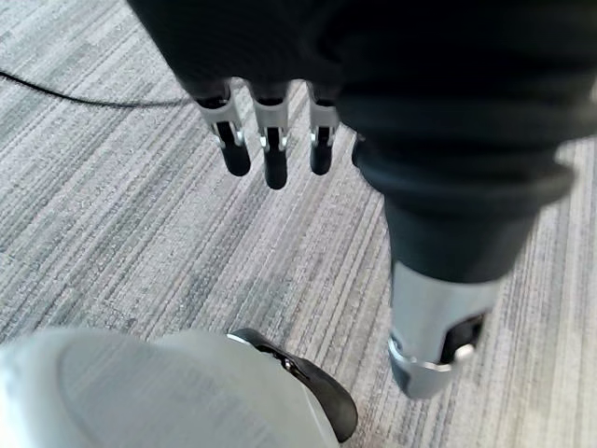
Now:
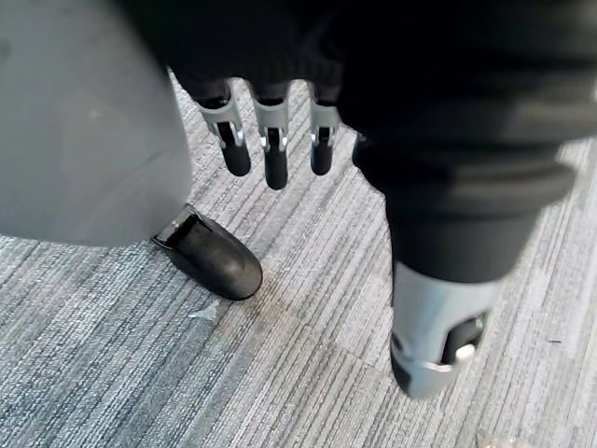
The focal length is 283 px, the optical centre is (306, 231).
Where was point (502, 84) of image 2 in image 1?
on the gripper
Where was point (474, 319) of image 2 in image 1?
on the gripper
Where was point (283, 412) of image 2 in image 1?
out of view
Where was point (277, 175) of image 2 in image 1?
on the gripper
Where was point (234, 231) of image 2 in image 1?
[324, 362]
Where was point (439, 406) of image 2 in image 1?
out of view
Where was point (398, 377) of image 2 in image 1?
on the gripper
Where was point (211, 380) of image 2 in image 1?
out of view
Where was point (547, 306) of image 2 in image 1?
out of view
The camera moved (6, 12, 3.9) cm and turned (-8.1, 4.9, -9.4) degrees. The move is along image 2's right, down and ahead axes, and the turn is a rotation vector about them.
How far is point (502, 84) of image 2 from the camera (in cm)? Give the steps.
Same point in image 1: it moves with the camera, so can't triangulate
Estimated depth ≈ 4.2 cm
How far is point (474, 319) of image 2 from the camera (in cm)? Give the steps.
Same point in image 1: it moves with the camera, so can't triangulate
Estimated depth ≈ 6.2 cm
